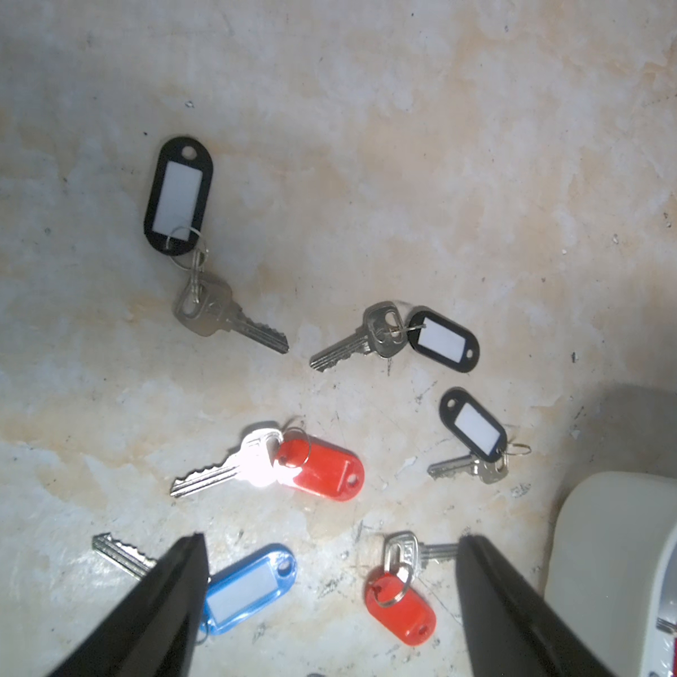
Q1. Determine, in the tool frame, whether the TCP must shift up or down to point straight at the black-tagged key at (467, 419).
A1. Down.

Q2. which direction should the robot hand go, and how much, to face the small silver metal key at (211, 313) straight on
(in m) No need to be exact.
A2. Left: 0.06 m and up: 0.02 m.

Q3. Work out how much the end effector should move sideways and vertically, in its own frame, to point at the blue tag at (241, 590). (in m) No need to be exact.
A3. Left: 0.05 m and down: 0.09 m.

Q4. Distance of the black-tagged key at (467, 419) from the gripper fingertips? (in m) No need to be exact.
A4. About 0.13 m.

